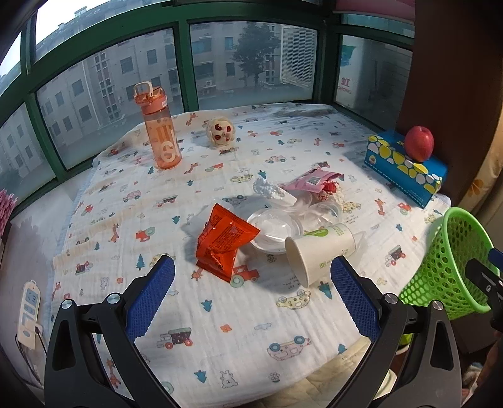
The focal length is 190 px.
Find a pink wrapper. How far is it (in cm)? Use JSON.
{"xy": [310, 182], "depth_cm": 34.5}
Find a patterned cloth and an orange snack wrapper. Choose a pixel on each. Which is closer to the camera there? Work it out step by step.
Patterned cloth: pixel (220, 330), depth ≈ 21.5 cm
Orange snack wrapper: pixel (225, 242), depth ≈ 27.4 cm
Depths: 21.5 < 27.4
Closer to the camera: patterned cloth
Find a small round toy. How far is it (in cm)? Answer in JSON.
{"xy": [220, 132], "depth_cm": 49.4}
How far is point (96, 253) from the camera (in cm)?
29.1
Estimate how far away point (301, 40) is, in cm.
59.2
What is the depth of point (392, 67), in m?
0.745
